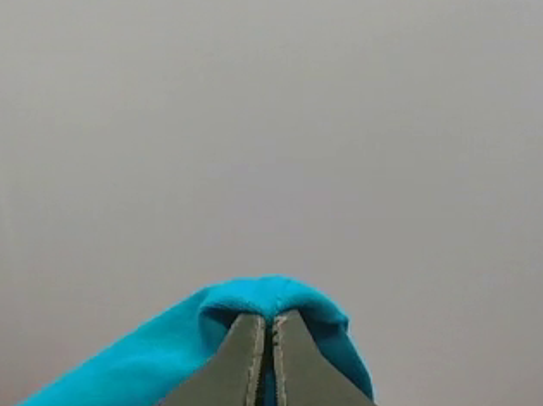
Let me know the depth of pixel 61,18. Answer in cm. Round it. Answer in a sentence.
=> The depth of pixel 61,18 is 82 centimetres.
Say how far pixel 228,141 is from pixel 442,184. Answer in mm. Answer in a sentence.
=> A string stretched from pixel 228,141 to pixel 442,184 would measure 255 millimetres.
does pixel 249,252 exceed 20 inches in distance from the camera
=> yes
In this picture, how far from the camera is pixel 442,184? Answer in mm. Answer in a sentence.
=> Pixel 442,184 is at a depth of 769 millimetres.
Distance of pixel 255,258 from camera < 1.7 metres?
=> yes
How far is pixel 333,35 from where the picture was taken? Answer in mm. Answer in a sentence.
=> From where the picture was taken, pixel 333,35 is about 754 millimetres away.
